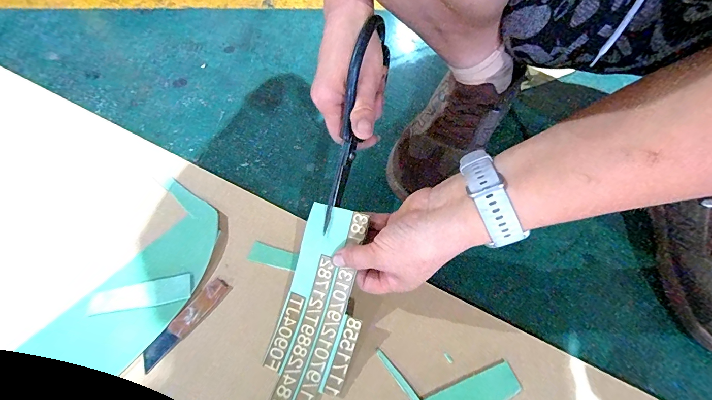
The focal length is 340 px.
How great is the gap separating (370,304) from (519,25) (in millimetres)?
285

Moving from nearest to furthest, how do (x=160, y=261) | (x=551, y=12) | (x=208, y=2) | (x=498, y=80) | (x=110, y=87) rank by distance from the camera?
(x=551, y=12) < (x=160, y=261) < (x=498, y=80) < (x=110, y=87) < (x=208, y=2)

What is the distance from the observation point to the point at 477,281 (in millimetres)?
368

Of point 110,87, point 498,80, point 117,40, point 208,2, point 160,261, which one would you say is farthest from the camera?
point 208,2

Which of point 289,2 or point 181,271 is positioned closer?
point 181,271

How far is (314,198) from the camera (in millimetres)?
405

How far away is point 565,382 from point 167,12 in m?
0.79

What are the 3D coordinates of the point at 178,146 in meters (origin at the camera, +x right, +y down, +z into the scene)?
(-0.231, -0.069, 0.437)

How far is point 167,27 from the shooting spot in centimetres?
57.9

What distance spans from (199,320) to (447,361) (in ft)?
0.77

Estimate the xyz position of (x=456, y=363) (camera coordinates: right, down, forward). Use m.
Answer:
(0.091, 0.149, 0.307)

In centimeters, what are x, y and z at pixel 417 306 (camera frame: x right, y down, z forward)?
(6.1, 10.6, 33.5)

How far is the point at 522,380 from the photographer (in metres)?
0.30

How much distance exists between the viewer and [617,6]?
0.27 m

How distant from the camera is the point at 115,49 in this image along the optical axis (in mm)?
543

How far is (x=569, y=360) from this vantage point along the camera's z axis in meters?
0.31

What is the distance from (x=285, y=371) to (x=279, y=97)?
36.4 cm

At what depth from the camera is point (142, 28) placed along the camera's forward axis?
573 millimetres

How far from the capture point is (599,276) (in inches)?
14.09

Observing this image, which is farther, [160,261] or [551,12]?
[160,261]

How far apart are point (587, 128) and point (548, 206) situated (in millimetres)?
53

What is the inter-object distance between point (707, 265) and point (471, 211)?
0.919 feet
